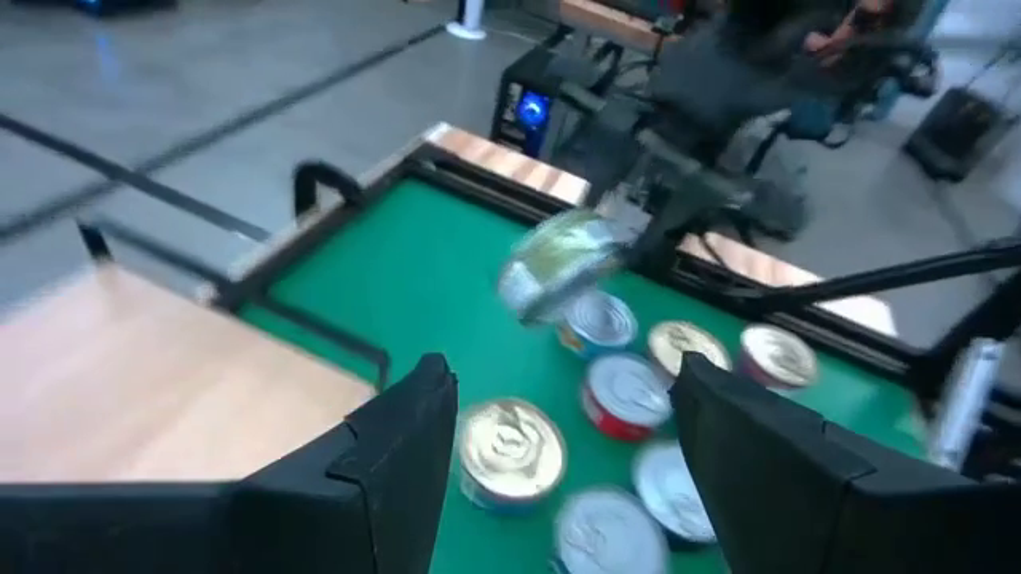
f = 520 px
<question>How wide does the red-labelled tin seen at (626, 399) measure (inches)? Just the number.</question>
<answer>3.4</answer>
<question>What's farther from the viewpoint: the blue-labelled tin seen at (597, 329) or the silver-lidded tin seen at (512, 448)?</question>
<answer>blue-labelled tin</answer>
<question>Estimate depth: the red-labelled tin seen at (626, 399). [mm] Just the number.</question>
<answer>491</answer>
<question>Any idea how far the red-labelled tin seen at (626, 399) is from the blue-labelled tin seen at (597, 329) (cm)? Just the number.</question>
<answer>9.0</answer>
